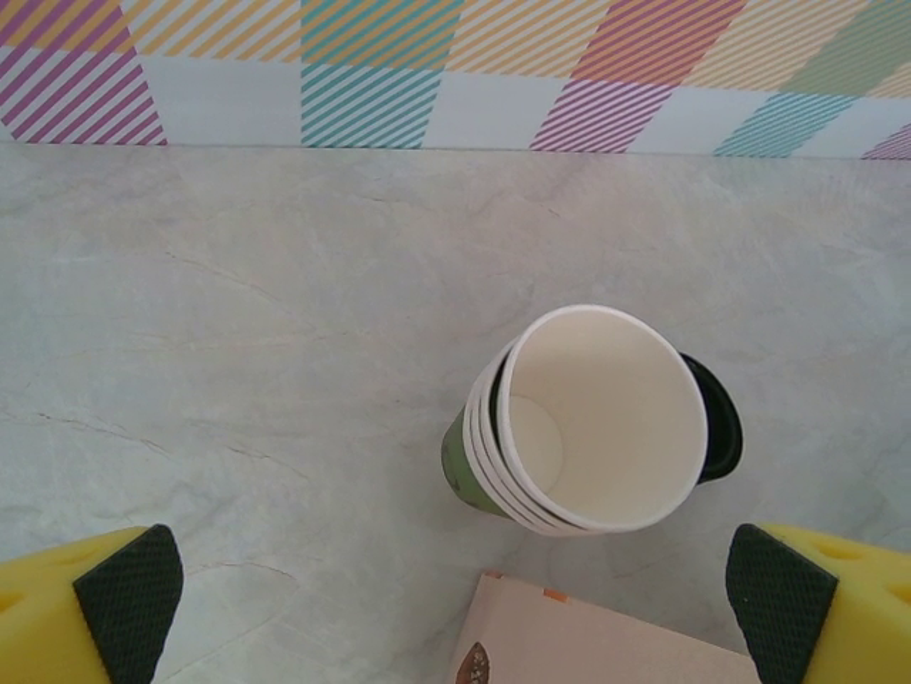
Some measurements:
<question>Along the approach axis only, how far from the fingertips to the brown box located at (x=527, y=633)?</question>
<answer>3.7 inches more.</answer>
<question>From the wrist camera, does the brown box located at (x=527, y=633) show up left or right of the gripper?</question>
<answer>Going by the photo, right.</answer>
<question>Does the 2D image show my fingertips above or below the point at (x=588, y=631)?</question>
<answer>The fingertips appear above the point at (x=588, y=631) in the 2D image.</answer>
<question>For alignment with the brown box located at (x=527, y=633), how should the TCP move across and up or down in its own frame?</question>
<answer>You'd move 1.3 inches to the right and 5.8 inches down.</answer>
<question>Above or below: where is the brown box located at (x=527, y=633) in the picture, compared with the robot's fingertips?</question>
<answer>The brown box located at (x=527, y=633) appears below the robot's fingertips in the picture.</answer>
